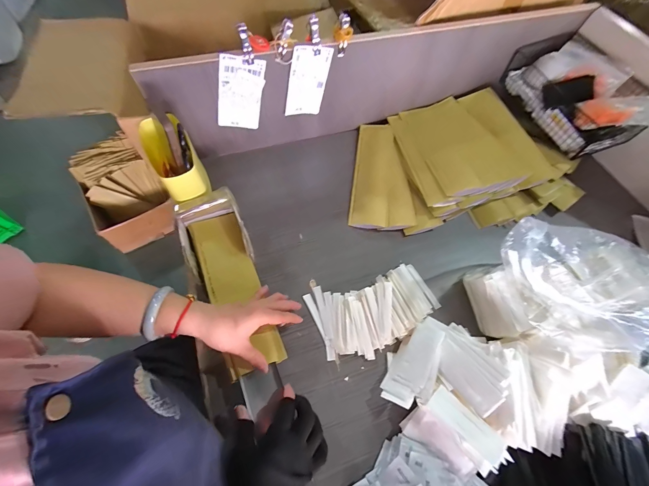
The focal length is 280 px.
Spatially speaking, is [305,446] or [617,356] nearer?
[305,446]

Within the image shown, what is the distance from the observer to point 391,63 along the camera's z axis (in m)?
0.547

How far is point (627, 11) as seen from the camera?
1227mm

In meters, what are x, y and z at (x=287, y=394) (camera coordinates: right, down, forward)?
(-0.048, 0.201, 0.365)

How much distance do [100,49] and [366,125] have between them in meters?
0.728

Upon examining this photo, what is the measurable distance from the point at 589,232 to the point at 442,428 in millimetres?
384

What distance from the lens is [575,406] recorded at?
0.376m

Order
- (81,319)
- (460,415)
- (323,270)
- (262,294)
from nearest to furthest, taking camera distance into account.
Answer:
(81,319), (460,415), (262,294), (323,270)

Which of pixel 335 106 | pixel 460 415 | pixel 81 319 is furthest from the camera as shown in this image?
pixel 335 106

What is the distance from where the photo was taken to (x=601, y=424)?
1.225ft

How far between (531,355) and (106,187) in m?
1.408

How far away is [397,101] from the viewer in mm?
634

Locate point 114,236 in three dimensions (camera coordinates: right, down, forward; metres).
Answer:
(-0.809, -0.027, 1.064)

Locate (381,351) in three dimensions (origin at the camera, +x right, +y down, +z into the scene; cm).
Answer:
(9.2, 17.6, 44.8)

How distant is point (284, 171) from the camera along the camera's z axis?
0.607 metres

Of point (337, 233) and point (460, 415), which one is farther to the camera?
point (337, 233)

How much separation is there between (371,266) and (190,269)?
315 mm

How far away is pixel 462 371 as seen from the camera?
390 millimetres

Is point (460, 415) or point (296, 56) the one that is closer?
point (460, 415)

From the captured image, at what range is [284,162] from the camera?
0.631 meters

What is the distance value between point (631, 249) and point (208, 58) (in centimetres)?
76.9

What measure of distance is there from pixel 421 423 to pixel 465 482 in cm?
8.7

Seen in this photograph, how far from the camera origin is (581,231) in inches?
17.33
